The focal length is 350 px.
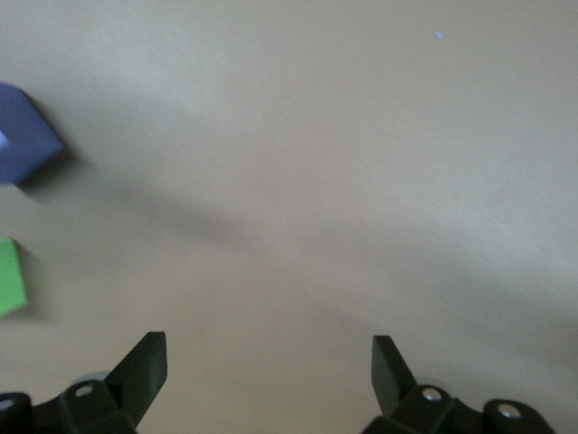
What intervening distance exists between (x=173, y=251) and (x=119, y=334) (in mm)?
97

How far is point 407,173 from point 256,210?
13.3 cm

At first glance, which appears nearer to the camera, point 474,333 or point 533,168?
point 533,168

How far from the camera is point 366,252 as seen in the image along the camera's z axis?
0.311m

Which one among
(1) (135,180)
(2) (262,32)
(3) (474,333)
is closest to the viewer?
(2) (262,32)

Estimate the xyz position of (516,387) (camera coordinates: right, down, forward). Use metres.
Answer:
(0.216, 0.160, 0.334)

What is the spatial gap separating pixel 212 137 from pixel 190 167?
1.26 inches

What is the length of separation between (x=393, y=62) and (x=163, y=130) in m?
0.198

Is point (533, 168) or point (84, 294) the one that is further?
point (84, 294)

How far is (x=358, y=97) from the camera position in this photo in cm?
28.8

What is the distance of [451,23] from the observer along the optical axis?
0.278m

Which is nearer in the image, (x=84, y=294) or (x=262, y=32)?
(x=262, y=32)

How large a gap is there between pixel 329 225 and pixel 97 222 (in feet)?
0.672

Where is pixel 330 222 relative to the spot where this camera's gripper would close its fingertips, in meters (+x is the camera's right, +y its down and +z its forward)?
(0.044, -0.061, 0.142)

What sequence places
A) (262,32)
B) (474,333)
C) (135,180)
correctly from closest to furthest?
(262,32) → (135,180) → (474,333)

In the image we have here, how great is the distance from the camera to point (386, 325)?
32.3 centimetres

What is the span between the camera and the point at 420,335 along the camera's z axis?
12.78 inches

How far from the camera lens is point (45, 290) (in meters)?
0.319

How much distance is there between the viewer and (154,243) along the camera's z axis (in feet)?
1.019

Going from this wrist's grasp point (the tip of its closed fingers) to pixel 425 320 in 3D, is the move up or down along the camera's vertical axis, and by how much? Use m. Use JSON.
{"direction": "down", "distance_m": 0.030}

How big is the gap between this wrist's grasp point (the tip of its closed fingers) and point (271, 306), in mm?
157

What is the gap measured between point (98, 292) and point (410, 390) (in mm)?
298

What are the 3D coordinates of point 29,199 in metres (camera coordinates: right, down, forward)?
(-0.230, -0.019, 0.304)

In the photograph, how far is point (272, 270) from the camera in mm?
314

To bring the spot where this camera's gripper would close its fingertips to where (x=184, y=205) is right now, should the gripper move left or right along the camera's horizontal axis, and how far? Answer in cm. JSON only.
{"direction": "left", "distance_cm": 8.3}

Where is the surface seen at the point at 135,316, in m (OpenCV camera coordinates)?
(-0.145, 0.088, 0.322)

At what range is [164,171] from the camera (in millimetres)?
299
